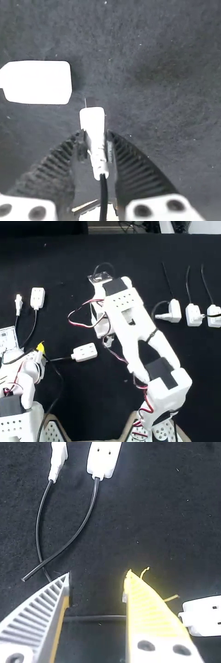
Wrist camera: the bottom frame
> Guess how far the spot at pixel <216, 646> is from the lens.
Depth: 18.3 cm.
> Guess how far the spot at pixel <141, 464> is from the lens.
Depth: 25.7 cm.
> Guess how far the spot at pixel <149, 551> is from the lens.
Depth: 21.0 cm.
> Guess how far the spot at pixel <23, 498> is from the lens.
Depth: 21.3 cm.
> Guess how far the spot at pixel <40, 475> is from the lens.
Depth: 22.8 cm.
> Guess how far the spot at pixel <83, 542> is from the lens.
Depth: 20.3 cm.
